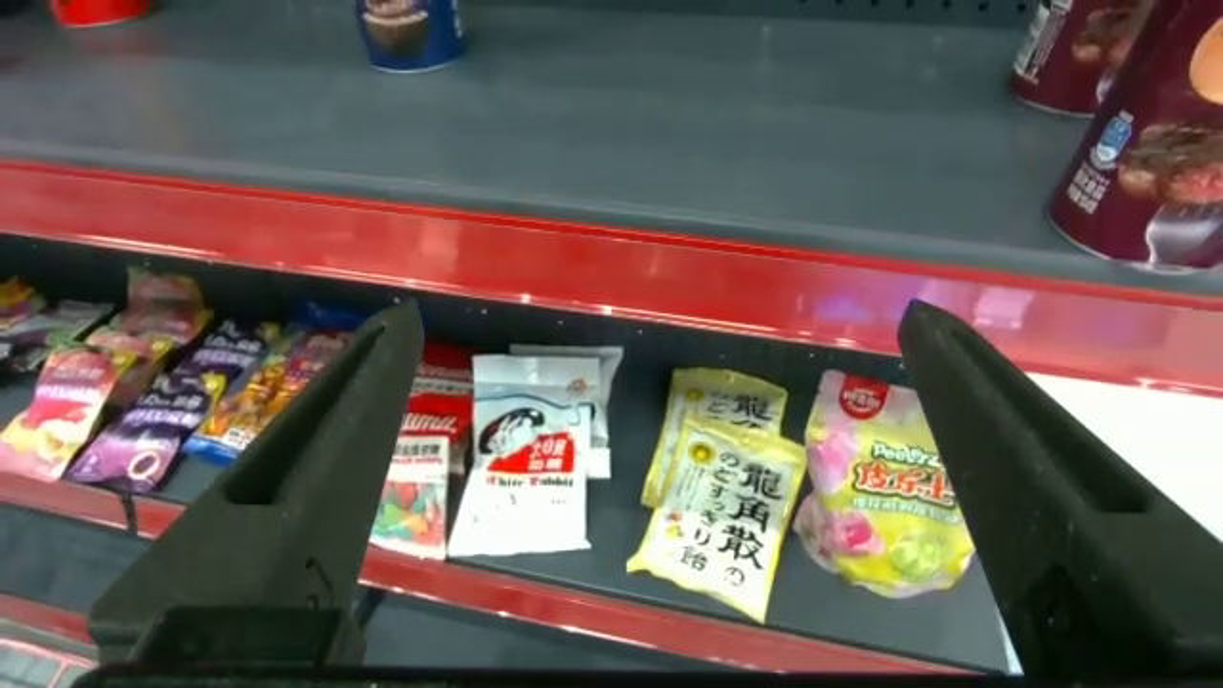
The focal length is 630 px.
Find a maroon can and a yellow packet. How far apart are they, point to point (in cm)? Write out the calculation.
Maroon can: at (1076, 46), depth ≈ 33.4 cm
Yellow packet: at (715, 534), depth ≈ 60.8 cm
Gap across the image ≈ 37.0 cm
Depth gap = 60.8 - 33.4 = 27.4 cm
Distance = sqrt(gap across the image^2 + depth gap^2) = sqrt(37.0^2 + 27.4^2) = 46.0 cm
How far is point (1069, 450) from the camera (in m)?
0.09
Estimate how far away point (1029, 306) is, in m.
0.25
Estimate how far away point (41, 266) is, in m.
0.93
